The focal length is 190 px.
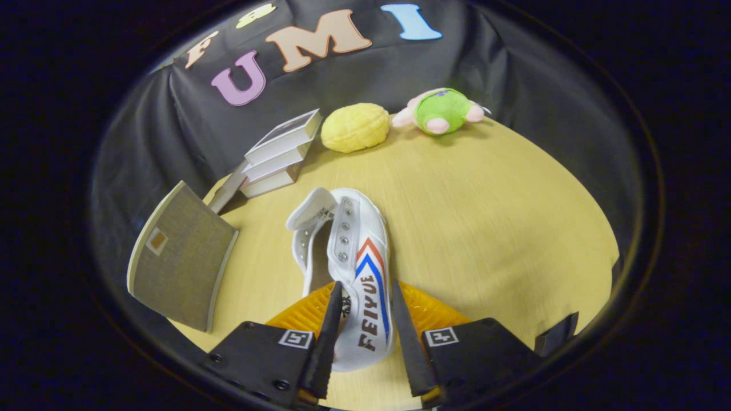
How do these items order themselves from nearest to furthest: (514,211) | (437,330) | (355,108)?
1. (437,330)
2. (514,211)
3. (355,108)

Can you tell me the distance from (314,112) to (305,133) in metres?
0.236

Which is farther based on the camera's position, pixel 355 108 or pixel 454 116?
pixel 355 108

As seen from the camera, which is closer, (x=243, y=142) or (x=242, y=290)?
(x=242, y=290)

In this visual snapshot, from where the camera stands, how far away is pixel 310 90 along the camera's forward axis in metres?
0.623

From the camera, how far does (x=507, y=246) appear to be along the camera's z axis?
0.528 feet

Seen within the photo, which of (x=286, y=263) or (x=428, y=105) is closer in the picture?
(x=286, y=263)

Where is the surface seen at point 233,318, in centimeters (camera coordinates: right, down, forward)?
(-21.1, 18.7, 18.3)

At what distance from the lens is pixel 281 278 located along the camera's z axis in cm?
22.5

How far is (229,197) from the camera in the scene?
0.382 meters

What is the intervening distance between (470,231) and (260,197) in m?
0.453

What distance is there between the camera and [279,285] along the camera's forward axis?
21.7cm

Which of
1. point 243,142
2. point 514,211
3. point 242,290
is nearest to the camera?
point 514,211

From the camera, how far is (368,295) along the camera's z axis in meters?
0.130

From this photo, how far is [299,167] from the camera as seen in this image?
1.491 feet

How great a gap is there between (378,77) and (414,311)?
0.857 m

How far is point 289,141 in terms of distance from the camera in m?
0.364

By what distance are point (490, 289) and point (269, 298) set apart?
26.5 cm

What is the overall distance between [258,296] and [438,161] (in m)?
0.384

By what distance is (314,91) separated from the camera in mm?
630

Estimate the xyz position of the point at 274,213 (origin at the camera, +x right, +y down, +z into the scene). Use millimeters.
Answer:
(-193, 1, 345)

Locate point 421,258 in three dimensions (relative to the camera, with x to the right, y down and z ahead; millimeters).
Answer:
(54, 56, 188)

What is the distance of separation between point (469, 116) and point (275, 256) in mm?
446
